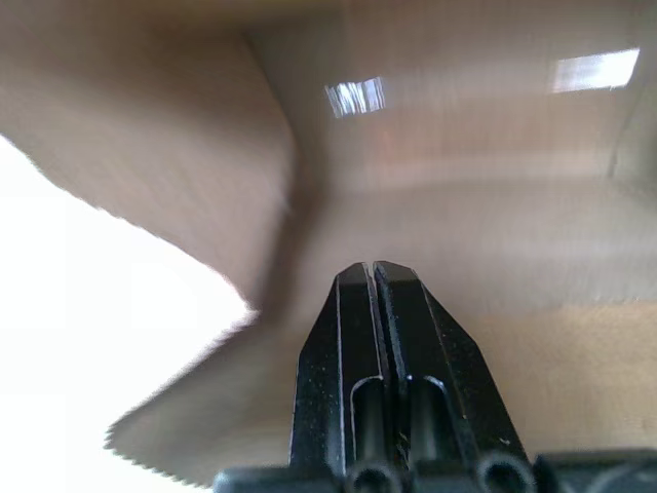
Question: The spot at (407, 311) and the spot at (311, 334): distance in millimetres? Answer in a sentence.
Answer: The segment joining the spot at (407, 311) and the spot at (311, 334) has a length of 17 mm.

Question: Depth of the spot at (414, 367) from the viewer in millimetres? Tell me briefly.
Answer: The depth of the spot at (414, 367) is 63 mm.

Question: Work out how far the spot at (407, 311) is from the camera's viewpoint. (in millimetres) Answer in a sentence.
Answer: From where the picture was taken, the spot at (407, 311) is about 72 mm away.

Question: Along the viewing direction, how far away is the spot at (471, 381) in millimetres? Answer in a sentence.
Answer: As far as I can tell, the spot at (471, 381) is 62 mm from the camera.

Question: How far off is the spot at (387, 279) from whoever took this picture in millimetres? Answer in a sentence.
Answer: The distance from the camera to the spot at (387, 279) comes out to 81 mm.

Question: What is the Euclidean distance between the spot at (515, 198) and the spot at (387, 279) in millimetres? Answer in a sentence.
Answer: Measured point to point, the spot at (515, 198) and the spot at (387, 279) are 106 mm apart.

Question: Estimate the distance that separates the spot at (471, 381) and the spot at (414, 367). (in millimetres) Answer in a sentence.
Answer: From the spot at (471, 381) to the spot at (414, 367) it is 9 mm.

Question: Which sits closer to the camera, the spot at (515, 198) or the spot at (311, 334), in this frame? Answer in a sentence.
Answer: For the spot at (515, 198) versus the spot at (311, 334), closer to the camera is the spot at (311, 334).

